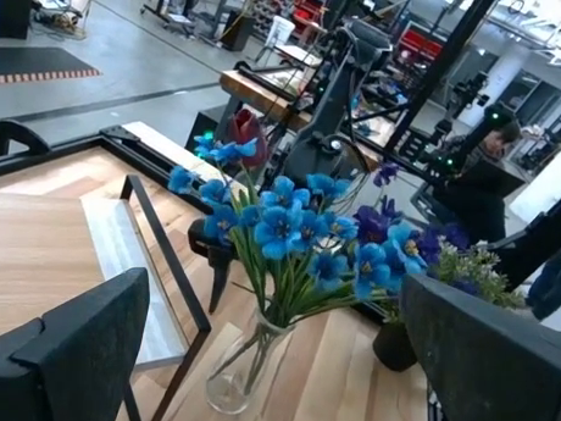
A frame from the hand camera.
> Does the end effector have to travel left to line up with the vase located at 233,382?
A. Yes
B. No
A. Yes
> How far must the jaws travel forward to reach the level of the vase located at 233,382?
A. 420 millimeters
B. 198 millimeters
C. 288 millimeters
D. 611 millimeters
C. 288 millimeters
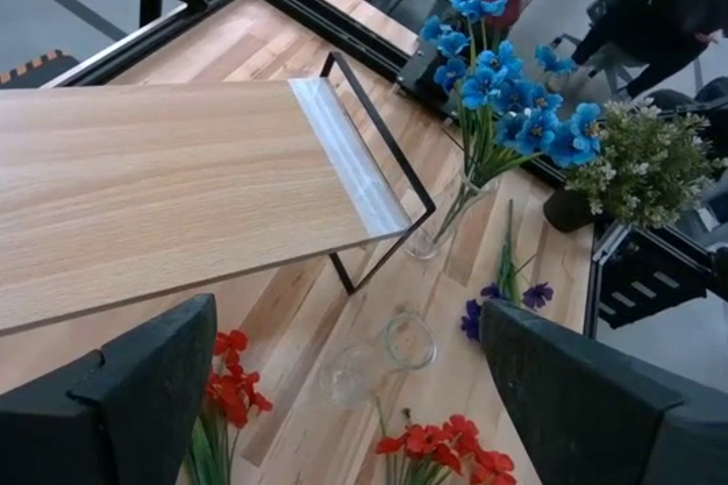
> Does the end effector have to travel left to line up with the vase located at 463,194?
A. Yes
B. No
B. No
> How far must the jaws travel forward to reach the level of the vase located at 463,194?
A. 387 millimeters
B. 672 millimeters
C. 1164 millimeters
D. 224 millimeters
A. 387 millimeters
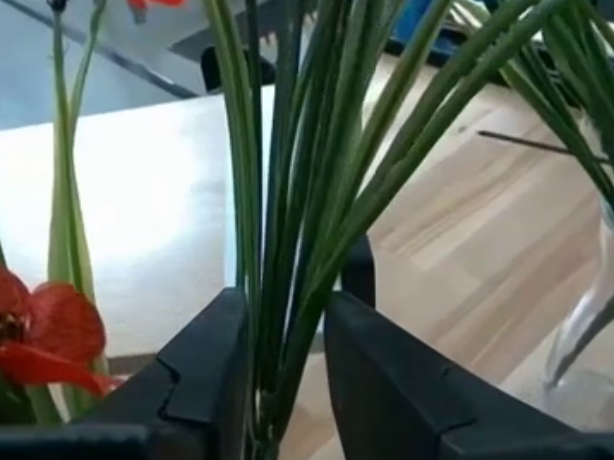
> Does the end effector have to travel left to line up with the vase located at 613,375?
A. Yes
B. No
B. No
> How far must the jaws travel forward to reach the level of the vase located at 613,375?
A. 167 millimeters
B. 310 millimeters
C. 573 millimeters
A. 167 millimeters
